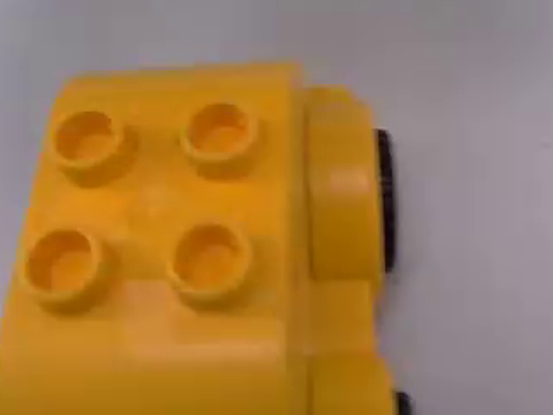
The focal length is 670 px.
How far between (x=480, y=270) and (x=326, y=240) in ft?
0.149

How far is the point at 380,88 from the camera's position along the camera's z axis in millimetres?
154

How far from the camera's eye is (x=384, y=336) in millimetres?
127

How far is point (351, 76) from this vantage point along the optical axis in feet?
0.514

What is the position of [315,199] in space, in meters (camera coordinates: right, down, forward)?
(0.006, -0.001, 0.099)

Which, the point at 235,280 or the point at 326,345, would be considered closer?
the point at 235,280

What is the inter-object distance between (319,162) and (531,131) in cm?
6.6

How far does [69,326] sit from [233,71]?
1.58 inches

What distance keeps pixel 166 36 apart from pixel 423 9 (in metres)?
0.065

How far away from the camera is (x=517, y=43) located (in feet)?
0.508

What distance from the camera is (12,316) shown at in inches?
2.96

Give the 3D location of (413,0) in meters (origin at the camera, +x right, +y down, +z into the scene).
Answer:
(0.034, -0.052, 0.165)

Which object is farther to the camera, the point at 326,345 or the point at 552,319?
the point at 552,319

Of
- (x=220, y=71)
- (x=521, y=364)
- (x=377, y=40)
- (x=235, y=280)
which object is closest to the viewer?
(x=235, y=280)

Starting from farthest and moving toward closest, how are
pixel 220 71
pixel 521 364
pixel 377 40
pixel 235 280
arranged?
pixel 377 40, pixel 521 364, pixel 220 71, pixel 235 280

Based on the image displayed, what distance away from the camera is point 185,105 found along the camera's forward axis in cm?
8.7

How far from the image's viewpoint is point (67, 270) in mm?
78

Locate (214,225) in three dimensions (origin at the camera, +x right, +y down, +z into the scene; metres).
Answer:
(-0.007, 0.002, 0.074)

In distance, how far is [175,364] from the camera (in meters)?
0.071

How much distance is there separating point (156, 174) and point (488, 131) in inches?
3.48

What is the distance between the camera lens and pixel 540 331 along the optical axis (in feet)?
0.407

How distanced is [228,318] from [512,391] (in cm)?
6.9

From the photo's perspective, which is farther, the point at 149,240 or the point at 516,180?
the point at 516,180
